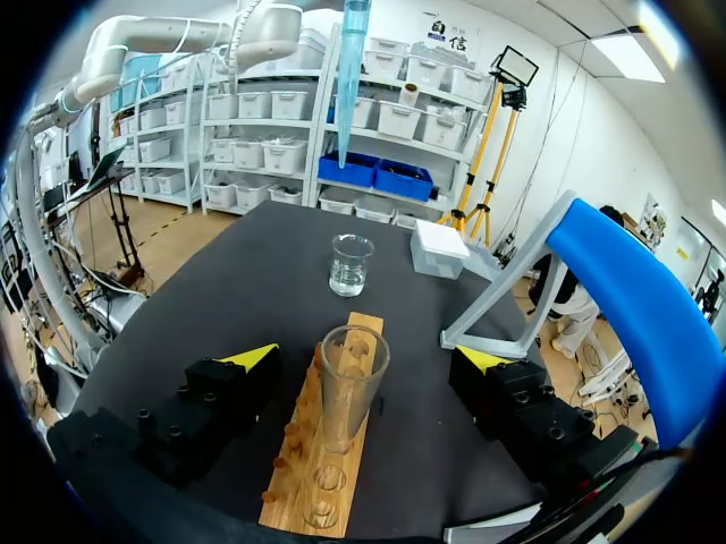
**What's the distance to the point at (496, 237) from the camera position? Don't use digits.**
Two hundred thirty-one centimetres

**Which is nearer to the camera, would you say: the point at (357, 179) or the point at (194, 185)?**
The point at (357, 179)

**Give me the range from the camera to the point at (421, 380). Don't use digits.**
Twenty-eight centimetres

